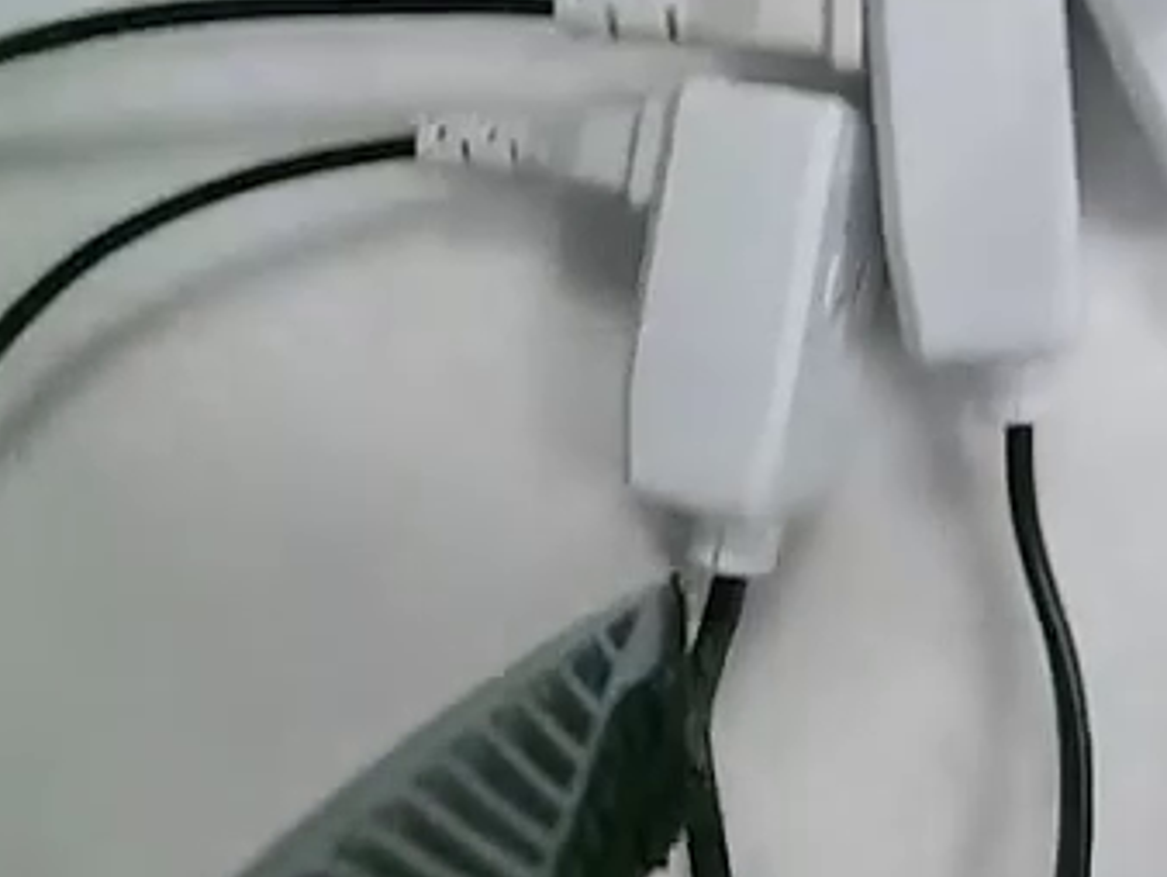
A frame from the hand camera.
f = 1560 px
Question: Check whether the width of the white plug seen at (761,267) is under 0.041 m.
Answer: Yes

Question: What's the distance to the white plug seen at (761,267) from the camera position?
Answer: The white plug seen at (761,267) appears at a camera distance of 16.8 cm.

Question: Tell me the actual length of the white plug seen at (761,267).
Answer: The maximum extent of the white plug seen at (761,267) is roughly 5.5 cm.

